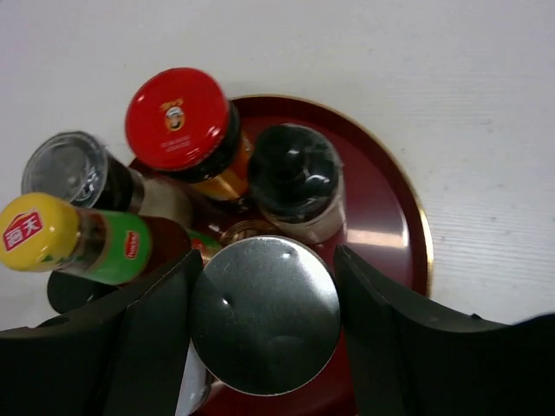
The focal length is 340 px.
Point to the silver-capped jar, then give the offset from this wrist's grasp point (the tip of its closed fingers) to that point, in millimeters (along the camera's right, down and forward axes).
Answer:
(264,316), offset (0, 18, -28)

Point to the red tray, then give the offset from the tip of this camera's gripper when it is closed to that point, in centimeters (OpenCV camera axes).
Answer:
(407, 208), offset (11.2, -2.1, 13.5)

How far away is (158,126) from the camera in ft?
0.661

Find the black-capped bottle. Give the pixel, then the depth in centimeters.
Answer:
(295, 173), 18.7 centimeters

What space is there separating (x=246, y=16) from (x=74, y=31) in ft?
0.752

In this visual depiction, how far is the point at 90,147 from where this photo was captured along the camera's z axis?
21.3 cm

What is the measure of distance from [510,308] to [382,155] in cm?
15.7

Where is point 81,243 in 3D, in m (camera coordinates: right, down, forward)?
(-0.085, 0.014, 0.146)

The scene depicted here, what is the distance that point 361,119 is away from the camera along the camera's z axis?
32.4cm

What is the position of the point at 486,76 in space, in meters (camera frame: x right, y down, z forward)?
(0.191, -0.123, 0.310)

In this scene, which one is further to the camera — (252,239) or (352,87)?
(352,87)

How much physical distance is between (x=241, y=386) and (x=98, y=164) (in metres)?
0.160

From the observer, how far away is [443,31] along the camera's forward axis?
0.328m

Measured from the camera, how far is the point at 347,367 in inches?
10.78

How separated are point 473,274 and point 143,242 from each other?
0.251 m

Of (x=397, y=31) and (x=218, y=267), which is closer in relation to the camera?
(x=218, y=267)

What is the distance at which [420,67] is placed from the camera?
32.4 cm

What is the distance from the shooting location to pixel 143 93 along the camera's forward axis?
0.209 metres

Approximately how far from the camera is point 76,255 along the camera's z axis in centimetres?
14.6
